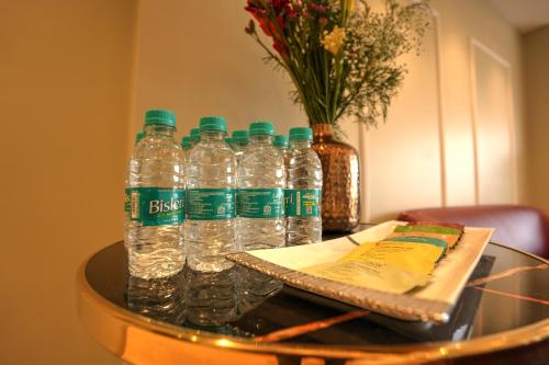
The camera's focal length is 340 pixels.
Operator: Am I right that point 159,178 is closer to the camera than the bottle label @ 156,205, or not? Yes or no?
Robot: No
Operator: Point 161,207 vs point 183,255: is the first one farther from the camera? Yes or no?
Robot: No
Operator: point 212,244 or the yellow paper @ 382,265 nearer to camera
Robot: Comparing point 212,244 with the yellow paper @ 382,265, the nearer to the camera is the yellow paper @ 382,265.
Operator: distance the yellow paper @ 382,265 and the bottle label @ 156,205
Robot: In the real scene, the yellow paper @ 382,265 and the bottle label @ 156,205 are separated by 204 millimeters, point to point.
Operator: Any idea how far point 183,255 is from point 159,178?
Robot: From point 183,255 to point 159,178 it is 102 millimeters.
